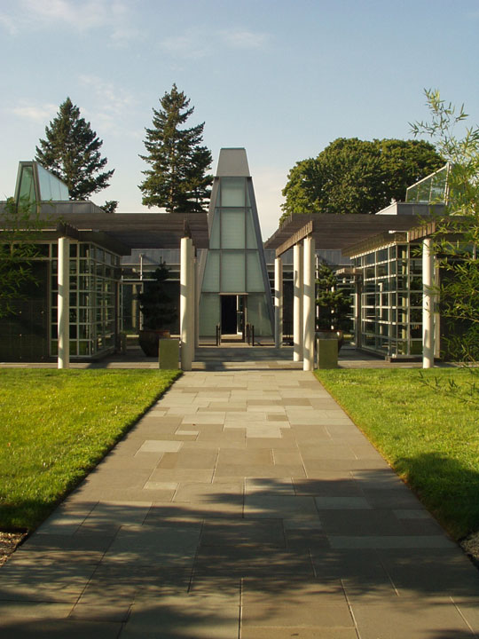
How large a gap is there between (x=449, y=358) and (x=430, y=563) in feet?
46.2

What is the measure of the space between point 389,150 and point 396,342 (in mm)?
34525

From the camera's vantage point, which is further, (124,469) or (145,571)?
(124,469)

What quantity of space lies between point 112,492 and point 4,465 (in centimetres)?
146

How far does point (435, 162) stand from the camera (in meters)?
43.8

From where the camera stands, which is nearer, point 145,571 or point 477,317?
point 145,571

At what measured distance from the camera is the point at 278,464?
268 inches

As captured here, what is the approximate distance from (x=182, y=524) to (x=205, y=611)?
4.55 ft

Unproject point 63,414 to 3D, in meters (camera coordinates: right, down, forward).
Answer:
(-2.65, 1.42, 9.46)

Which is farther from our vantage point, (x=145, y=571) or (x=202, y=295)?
(x=202, y=295)

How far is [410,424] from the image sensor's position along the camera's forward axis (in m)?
8.64

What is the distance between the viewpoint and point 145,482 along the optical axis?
239 inches

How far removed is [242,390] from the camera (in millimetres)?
12352

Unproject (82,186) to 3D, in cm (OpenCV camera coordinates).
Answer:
(-1368, -1152, 5459)

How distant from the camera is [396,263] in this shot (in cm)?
1784

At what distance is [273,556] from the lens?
14.1 feet

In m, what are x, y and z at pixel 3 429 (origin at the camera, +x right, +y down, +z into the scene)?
(-3.15, 1.47, 8.41)

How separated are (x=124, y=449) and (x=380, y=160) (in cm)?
4318

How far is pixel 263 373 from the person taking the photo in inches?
607

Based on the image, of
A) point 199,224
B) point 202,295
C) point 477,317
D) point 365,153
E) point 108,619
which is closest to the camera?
point 108,619

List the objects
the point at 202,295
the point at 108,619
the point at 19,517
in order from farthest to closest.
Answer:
the point at 202,295, the point at 19,517, the point at 108,619

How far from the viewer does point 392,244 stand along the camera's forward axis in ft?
59.5

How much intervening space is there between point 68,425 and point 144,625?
18.1ft
